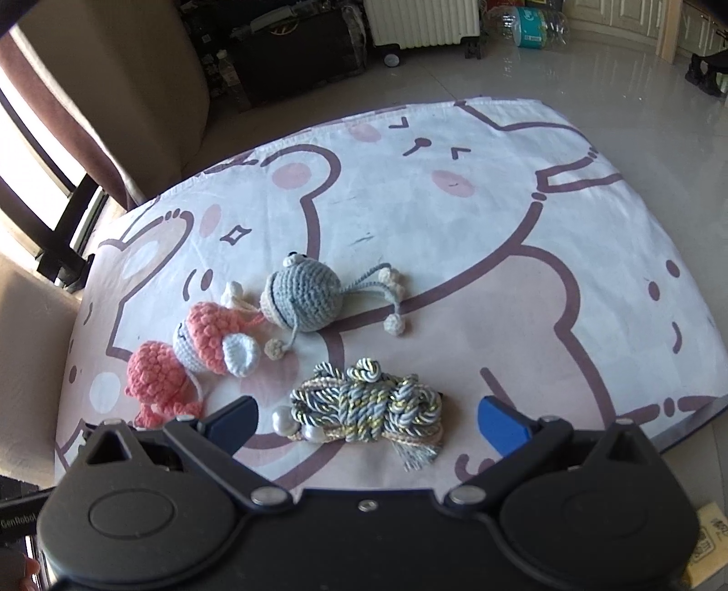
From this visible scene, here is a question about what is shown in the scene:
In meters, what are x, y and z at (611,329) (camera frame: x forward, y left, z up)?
(0.198, -0.172, -0.010)

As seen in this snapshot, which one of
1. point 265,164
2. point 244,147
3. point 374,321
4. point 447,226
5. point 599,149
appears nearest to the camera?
point 374,321

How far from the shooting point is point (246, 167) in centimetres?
36.1

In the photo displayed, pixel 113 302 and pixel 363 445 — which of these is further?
pixel 113 302

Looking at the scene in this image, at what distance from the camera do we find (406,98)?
70.9 cm

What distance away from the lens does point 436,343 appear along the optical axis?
0.219 m

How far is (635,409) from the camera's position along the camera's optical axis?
16.8 cm

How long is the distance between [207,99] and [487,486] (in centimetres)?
114.4

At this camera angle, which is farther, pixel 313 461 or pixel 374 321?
pixel 374 321

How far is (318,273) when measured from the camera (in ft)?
0.709

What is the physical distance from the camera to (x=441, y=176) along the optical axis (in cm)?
29.7

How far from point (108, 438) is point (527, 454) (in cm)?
10.6

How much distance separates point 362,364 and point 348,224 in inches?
6.03

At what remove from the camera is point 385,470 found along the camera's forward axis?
0.188 metres

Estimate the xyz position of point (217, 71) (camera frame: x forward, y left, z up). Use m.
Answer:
(0.814, 0.504, 0.803)

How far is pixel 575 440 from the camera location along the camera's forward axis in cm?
7.5

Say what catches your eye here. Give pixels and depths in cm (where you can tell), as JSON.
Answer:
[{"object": "pink doll", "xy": [199, 354], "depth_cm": 20.7}, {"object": "dark case", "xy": [296, 50], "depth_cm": 70.6}, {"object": "tiled floor", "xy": [569, 69], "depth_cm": 72.7}, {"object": "water bottle pack", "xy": [532, 27]}]

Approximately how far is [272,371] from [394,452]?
4.04 inches
